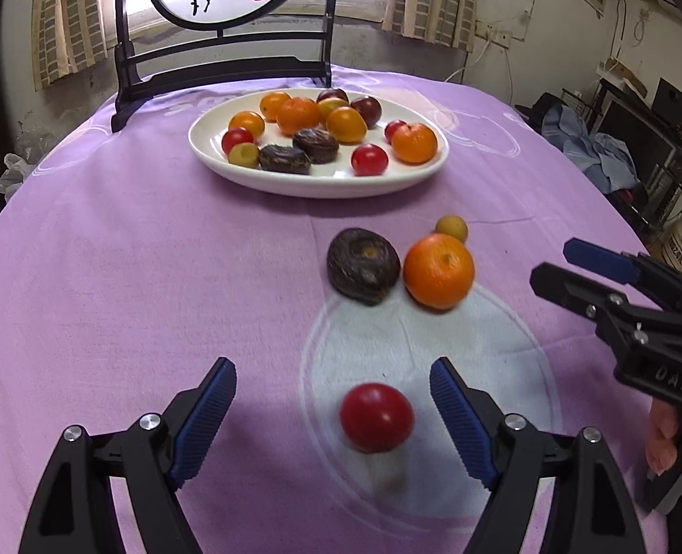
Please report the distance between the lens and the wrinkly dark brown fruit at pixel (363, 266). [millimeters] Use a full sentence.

The wrinkly dark brown fruit at pixel (363, 266) has a depth from the camera of 162 millimeters.

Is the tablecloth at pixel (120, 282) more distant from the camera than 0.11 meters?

yes

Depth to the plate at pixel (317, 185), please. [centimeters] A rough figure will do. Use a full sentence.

The plate at pixel (317, 185) is at a depth of 18 centimeters.

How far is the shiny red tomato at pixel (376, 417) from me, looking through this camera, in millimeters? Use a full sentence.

The camera sees the shiny red tomato at pixel (376, 417) at a depth of 110 millimeters.

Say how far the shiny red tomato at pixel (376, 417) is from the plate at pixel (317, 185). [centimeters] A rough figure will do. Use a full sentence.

The distance from the shiny red tomato at pixel (376, 417) to the plate at pixel (317, 185) is 14 centimeters.

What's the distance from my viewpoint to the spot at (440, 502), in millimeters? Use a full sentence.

Seen from the camera, the spot at (440, 502) lies at a depth of 101 millimeters.

